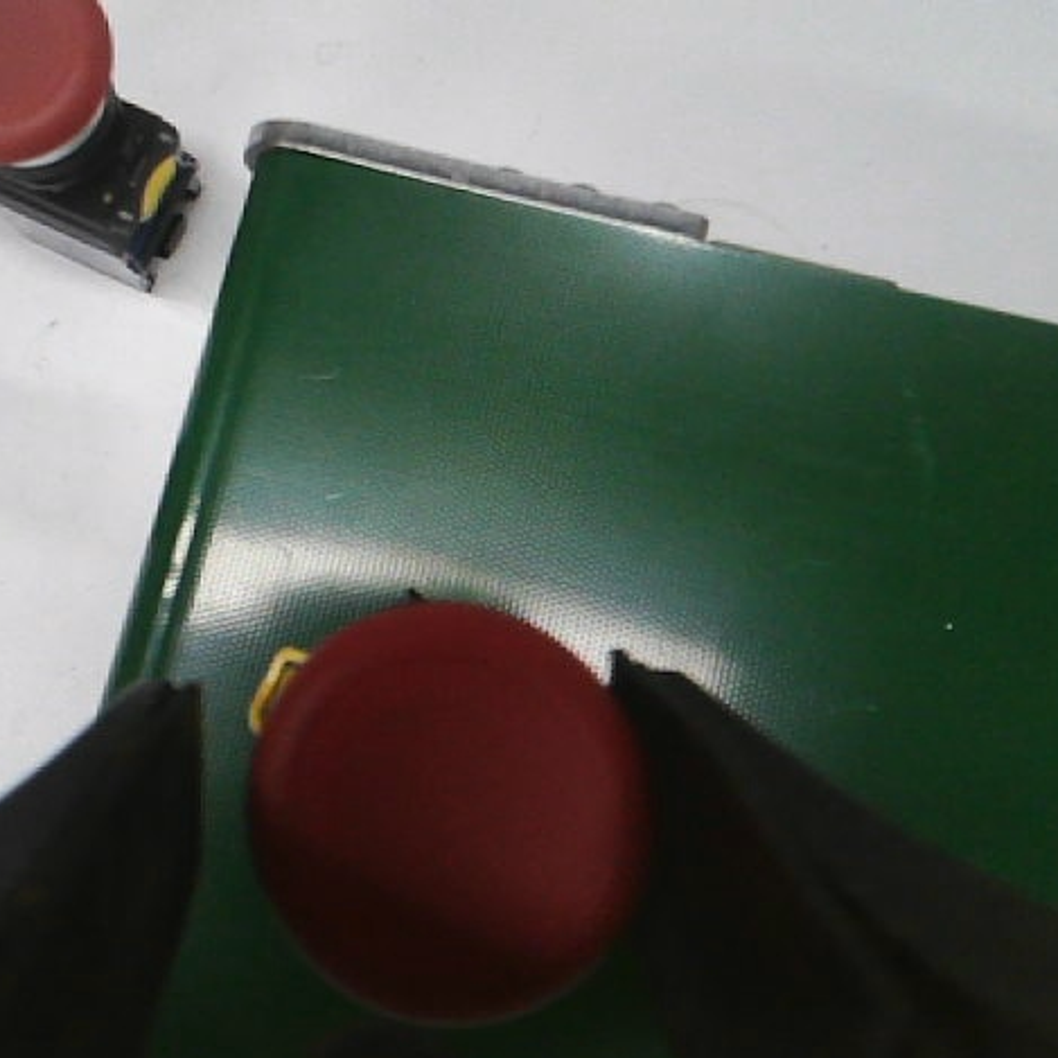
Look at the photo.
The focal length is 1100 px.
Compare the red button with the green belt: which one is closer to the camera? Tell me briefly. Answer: Pretty sure it's the red button.
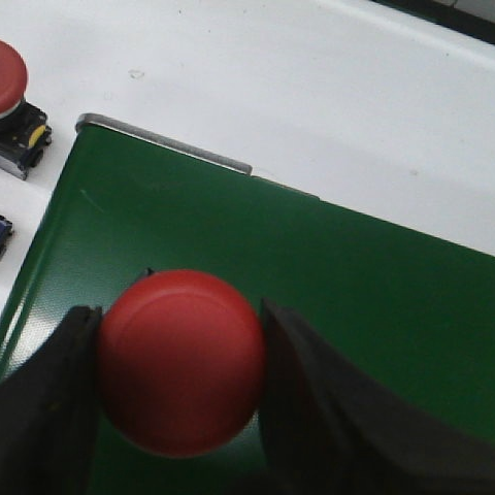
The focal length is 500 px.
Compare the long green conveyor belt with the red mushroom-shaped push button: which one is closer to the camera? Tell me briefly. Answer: Pretty sure it's the red mushroom-shaped push button.
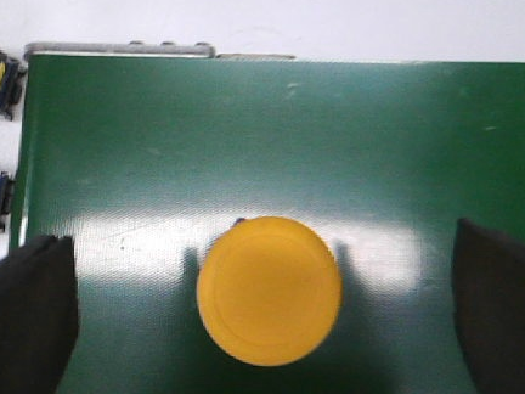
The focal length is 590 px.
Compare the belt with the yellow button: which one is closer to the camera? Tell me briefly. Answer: Pretty sure it's the yellow button.
